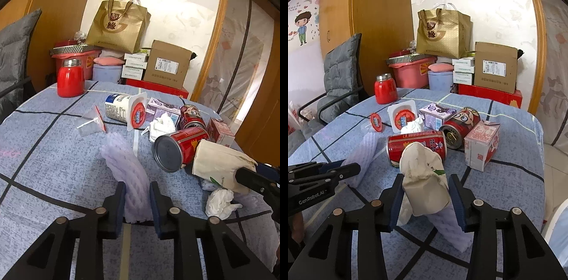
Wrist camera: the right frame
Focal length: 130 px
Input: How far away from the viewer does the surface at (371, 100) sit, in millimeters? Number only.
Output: 488
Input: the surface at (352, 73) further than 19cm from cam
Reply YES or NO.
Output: YES
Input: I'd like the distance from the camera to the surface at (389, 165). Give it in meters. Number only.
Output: 0.214
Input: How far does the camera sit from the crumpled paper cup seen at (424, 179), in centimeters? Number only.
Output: 10.6
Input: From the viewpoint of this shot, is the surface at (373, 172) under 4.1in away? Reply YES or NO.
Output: NO
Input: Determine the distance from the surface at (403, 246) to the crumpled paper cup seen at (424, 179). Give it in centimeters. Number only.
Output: 8.8
